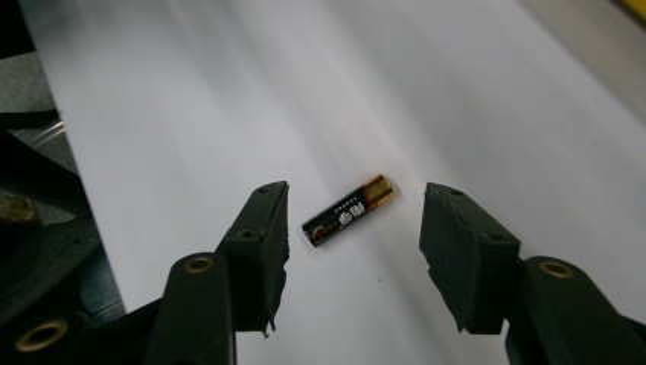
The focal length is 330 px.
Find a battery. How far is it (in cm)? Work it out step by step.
Position in the image: (374, 193)
Edges: (308, 237), (389, 183)
Size in the image = sqrt((389 - 308)**2 + (237 - 183)**2) = 97 px
Physical size ~ 4.9 cm
Depth = focal length * physical size / size in the image = 330 * 4.9 / 97 = 16.7 cm
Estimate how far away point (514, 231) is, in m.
0.162
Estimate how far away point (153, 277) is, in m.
0.194
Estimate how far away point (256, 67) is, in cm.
22.0
